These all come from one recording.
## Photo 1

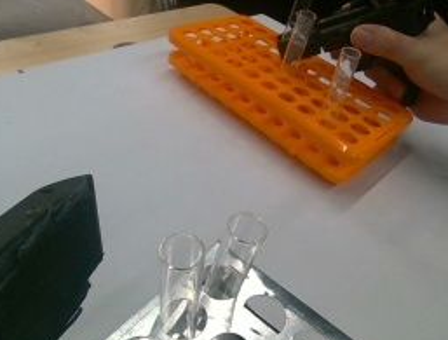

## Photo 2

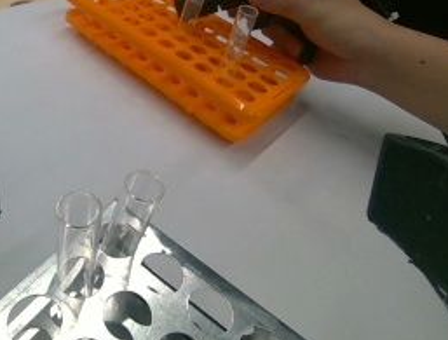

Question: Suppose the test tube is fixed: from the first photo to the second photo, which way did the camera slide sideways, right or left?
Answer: Right.

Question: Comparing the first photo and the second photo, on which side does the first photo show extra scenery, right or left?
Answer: Left.

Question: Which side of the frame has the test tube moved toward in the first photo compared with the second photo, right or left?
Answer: Right.

